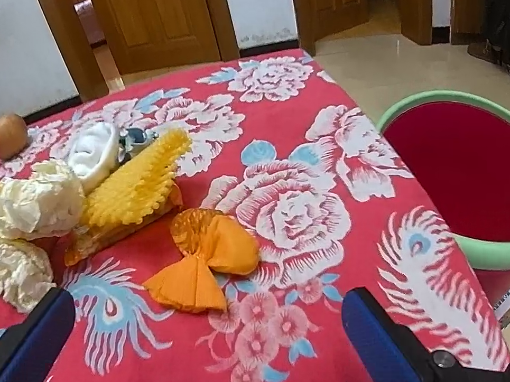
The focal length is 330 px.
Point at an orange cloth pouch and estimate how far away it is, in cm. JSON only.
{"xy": [210, 239], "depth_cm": 19.5}
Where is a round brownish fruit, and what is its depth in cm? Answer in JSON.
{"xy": [4, 139], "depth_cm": 39.1}
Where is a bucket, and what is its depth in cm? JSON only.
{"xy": [468, 129], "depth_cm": 30.7}
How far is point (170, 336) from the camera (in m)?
0.175
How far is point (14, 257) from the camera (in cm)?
18.6
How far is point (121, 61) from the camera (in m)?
2.119
